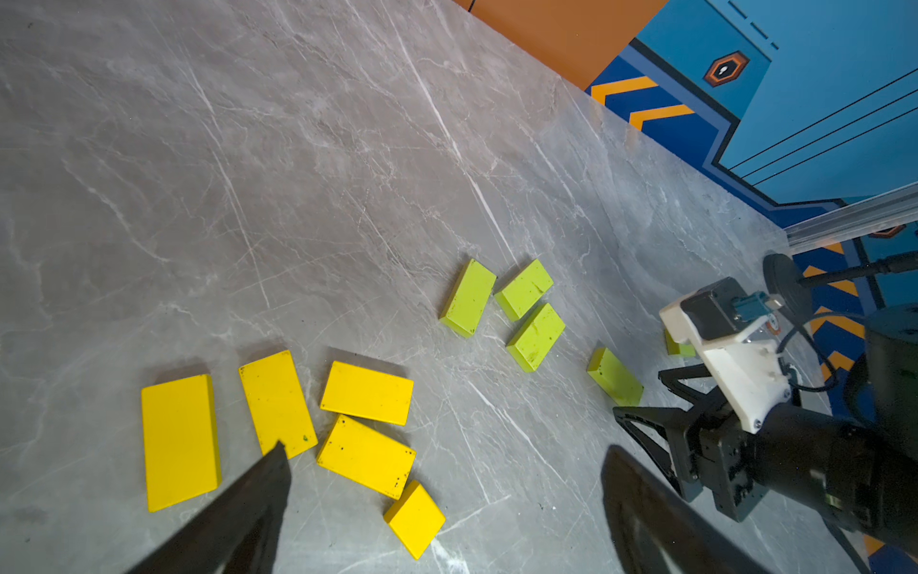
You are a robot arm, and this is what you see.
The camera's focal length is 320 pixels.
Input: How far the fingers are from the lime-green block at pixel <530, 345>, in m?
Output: approximately 0.210 m
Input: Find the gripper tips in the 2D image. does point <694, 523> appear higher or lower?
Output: lower
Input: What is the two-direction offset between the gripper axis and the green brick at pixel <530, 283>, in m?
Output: right by 0.080 m; down by 0.054 m
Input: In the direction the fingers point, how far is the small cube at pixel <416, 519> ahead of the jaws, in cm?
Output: approximately 6.2 cm
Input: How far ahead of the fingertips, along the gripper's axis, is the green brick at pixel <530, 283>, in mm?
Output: approximately 215 mm
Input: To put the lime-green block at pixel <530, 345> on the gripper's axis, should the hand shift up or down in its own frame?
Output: down
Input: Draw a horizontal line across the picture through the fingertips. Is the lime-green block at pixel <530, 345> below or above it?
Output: above
